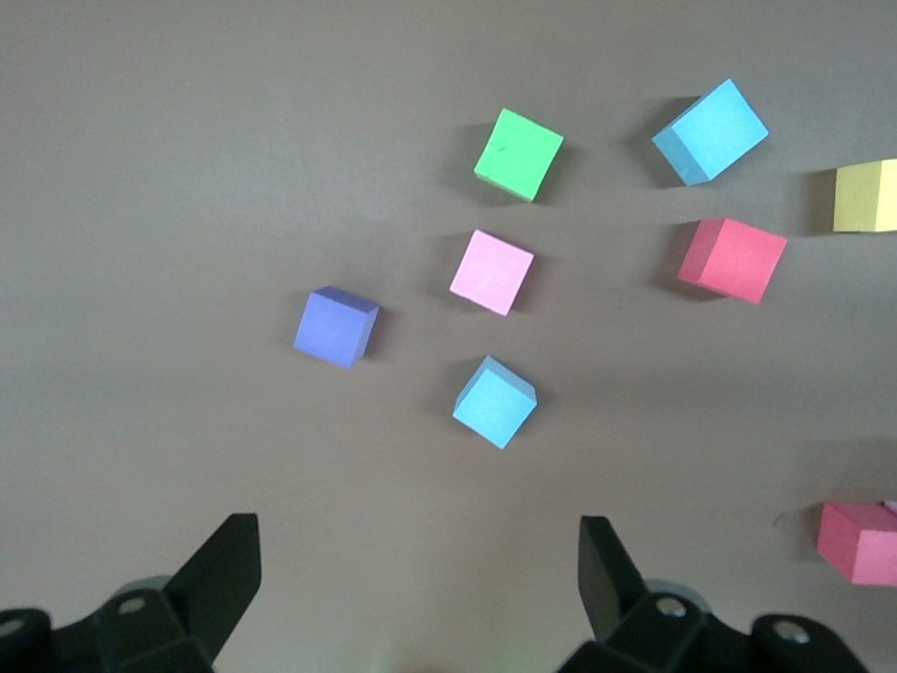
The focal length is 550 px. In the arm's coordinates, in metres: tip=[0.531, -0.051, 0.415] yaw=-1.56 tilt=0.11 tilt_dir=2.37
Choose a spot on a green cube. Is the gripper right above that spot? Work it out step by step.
Green cube: at (522, 147)
Where the gripper would land: (472, 336)
Offset right in the picture ~ 0.048 m
Offset up in the picture ~ 0.179 m
Picture right, in the arm's axes = (cos(yaw), sin(yaw)) = (cos(-1.56), sin(-1.56)) = (0.011, -1.000)
Picture up, in the arm's axes = (-sin(yaw), cos(yaw)) = (1.000, 0.011)
Move = offset right * picture right + offset up * picture up = 0.048 * (0.011, -1.000) + 0.179 * (1.000, 0.011) = (0.180, -0.046) m
Target = tip + move = (0.531, -0.051) + (0.180, -0.046) = (0.711, -0.097) m
Length of the move = sqrt(0.180**2 + (-0.046)**2) = 0.186 m
Lined up (within 0.02 m)? 0.186 >= 0.02, so no
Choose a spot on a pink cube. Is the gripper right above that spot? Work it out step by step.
Pink cube: at (733, 255)
Where the gripper would land: (472, 336)
Offset right in the picture ~ 0.239 m
Offset up in the picture ~ 0.082 m
Picture right, in the arm's axes = (cos(yaw), sin(yaw)) = (cos(-1.56), sin(-1.56)) = (0.011, -1.000)
Picture up, in the arm's axes = (-sin(yaw), cos(yaw)) = (1.000, 0.011)
Move = offset right * picture right + offset up * picture up = 0.239 * (0.011, -1.000) + 0.082 * (1.000, 0.011) = (0.085, -0.238) m
Target = tip + move = (0.531, -0.051) + (0.085, -0.238) = (0.616, -0.289) m
Length of the move = sqrt(0.085**2 + (-0.238)**2) = 0.253 m
Lined up (within 0.02 m)? 0.253 >= 0.02, so no
